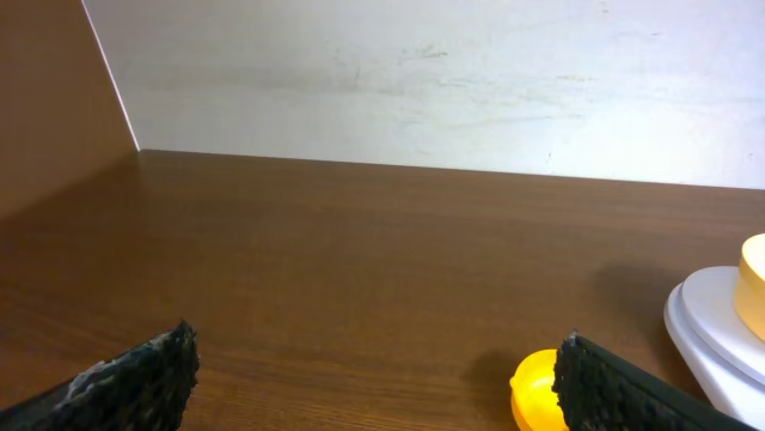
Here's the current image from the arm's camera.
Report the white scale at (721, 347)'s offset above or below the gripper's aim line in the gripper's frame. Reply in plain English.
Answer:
In the end effector's frame, the vertical correction needed to align with the white scale at (721, 347) is 127 mm down.
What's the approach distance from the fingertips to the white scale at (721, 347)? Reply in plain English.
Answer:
The gripper's remaining advance to be level with the white scale at (721, 347) is 129 mm.
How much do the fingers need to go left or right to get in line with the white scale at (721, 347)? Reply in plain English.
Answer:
For the fingers to line up with the white scale at (721, 347), the hand should shift 235 mm to the right.
